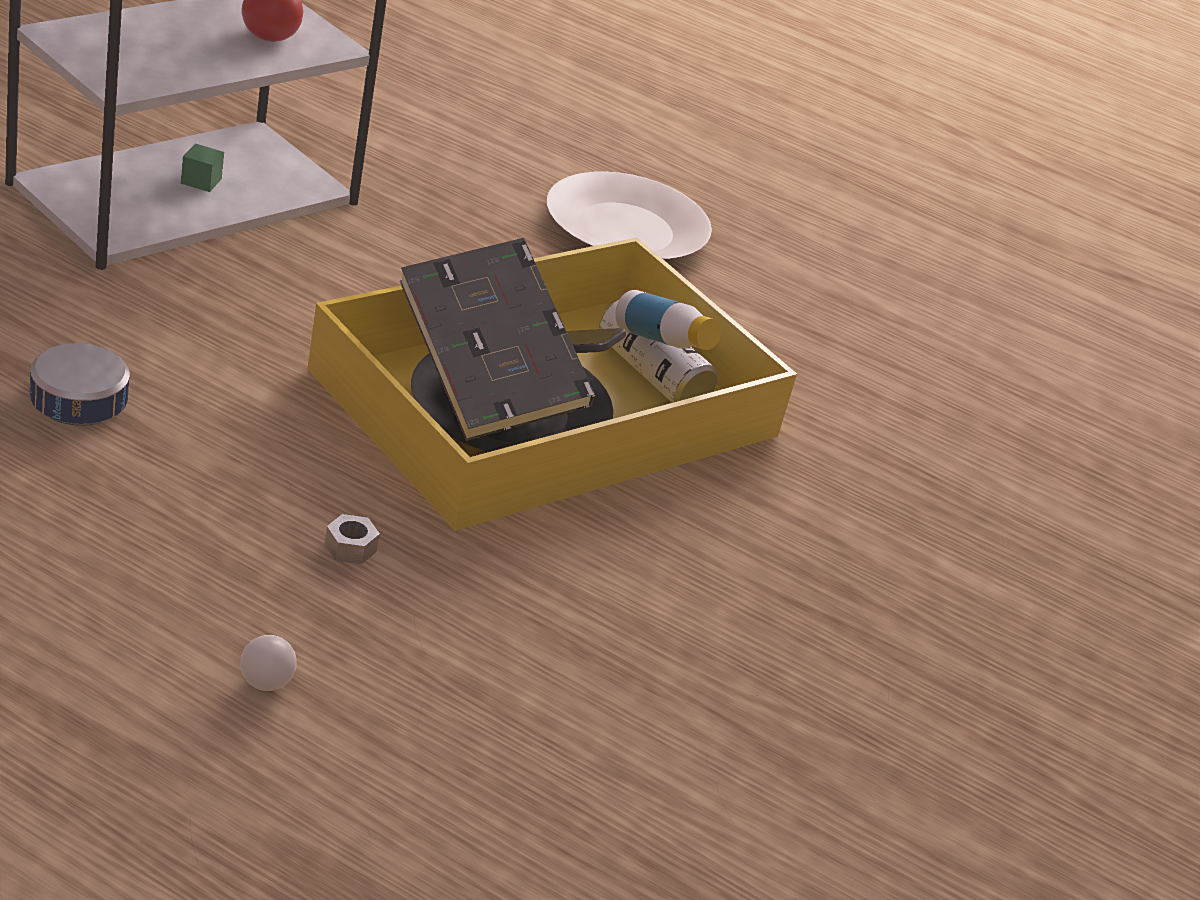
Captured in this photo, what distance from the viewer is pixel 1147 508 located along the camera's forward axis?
6.493 ft

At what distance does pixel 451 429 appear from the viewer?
1827mm

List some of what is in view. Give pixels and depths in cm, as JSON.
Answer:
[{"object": "ball", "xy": [268, 662], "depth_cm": 150.9}, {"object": "block", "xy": [202, 167], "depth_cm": 208.0}]

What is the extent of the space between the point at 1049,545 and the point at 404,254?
72.5 cm

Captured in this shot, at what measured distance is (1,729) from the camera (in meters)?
1.452

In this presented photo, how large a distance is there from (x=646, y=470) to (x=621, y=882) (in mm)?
503

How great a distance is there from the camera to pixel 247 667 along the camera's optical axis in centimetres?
151.3

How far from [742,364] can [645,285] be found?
0.523 ft

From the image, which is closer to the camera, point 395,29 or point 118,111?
point 118,111

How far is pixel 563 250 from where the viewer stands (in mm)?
2163

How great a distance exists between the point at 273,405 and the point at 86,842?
551 millimetres

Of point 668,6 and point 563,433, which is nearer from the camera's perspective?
point 563,433

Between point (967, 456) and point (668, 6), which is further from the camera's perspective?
point (668, 6)

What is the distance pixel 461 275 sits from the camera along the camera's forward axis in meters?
1.836

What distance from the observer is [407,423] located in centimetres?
176.2

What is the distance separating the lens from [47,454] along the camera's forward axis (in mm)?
1714

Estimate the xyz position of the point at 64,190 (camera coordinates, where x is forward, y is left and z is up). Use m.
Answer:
(2.041, 0.548, 0.265)

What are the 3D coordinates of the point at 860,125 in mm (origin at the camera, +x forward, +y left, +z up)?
(2565, -335, 417)
